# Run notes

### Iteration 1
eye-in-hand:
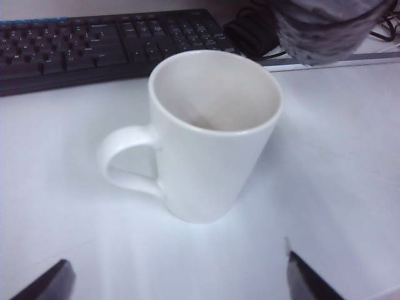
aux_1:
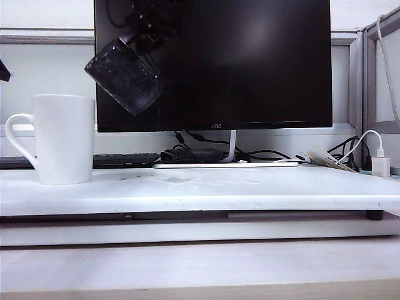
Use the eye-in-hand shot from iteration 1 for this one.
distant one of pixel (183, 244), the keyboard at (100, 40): the keyboard at (100, 40)

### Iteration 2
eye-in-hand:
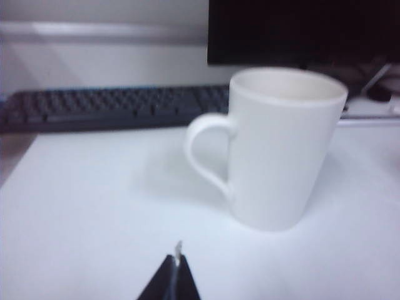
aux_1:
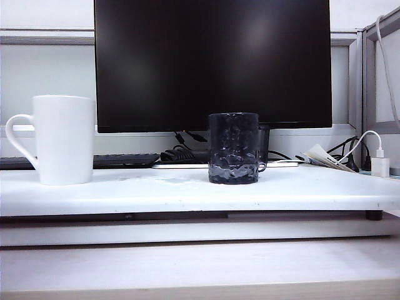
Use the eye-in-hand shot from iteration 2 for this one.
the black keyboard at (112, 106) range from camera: 16.5 in
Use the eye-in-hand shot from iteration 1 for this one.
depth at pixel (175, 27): 16.2 in
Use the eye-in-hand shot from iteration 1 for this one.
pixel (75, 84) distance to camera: 13.4 in
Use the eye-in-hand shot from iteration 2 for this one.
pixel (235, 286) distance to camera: 7.9 in
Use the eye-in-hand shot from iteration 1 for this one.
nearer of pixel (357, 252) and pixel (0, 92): pixel (357, 252)
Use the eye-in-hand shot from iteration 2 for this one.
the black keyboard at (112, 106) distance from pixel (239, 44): 8.0 in
